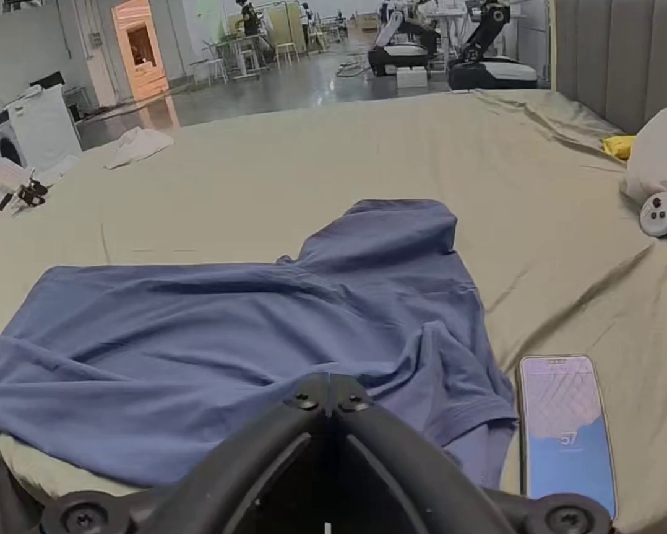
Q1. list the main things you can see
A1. blue shirt, phone, bed, gripper, robots, tables, stools

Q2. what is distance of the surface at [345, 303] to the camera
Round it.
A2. 36 cm

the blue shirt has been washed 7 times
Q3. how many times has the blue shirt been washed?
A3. 7 times

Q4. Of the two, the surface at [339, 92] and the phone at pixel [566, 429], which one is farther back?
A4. the surface at [339, 92]

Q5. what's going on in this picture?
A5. a black gripper is over a blue shirt laid out on a bed with a beige sheet, with a phone beside it and a big workspace with robots in the background.

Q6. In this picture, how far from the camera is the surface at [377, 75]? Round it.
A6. 382 cm

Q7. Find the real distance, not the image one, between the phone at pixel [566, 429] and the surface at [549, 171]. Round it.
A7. 46 cm

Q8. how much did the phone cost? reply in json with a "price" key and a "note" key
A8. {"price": null, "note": "can't tell the price from the photo"}

